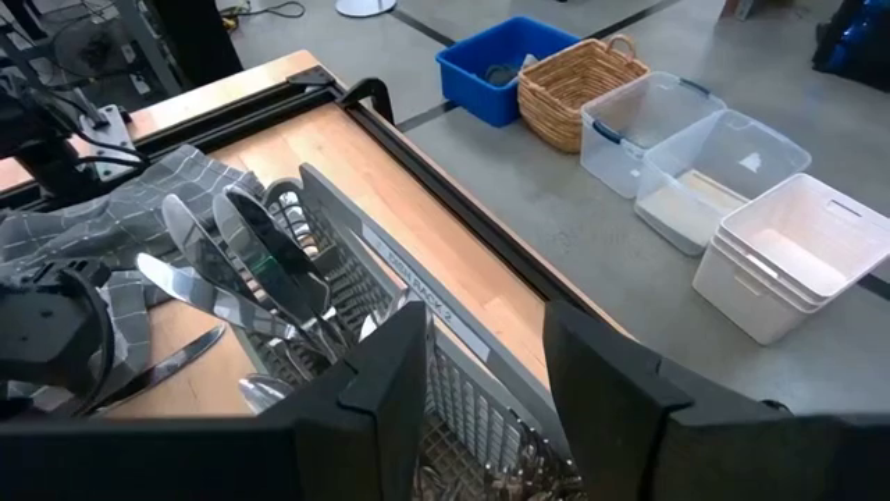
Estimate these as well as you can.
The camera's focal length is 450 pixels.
Compared with the fingertips, the thin knife at (192, 350) sits off to the side by 26 cm left.
In the pointing direction, the distance still to close between the jaws and the thin knife at (192, 350) is 28 cm.
